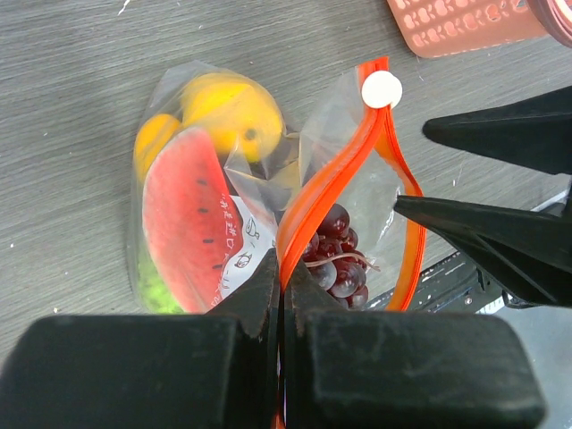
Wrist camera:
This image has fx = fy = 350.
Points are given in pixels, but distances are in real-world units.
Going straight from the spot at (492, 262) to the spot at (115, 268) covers 297 mm.
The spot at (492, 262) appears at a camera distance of 171 mm.
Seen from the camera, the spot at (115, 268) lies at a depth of 317 mm.
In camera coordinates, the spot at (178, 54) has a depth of 310 mm.
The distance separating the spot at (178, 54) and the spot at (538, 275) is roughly 310 mm.
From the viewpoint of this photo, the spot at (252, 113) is 242 mm away.
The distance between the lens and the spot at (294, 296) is 93 mm.
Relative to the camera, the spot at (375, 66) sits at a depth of 151 mm.
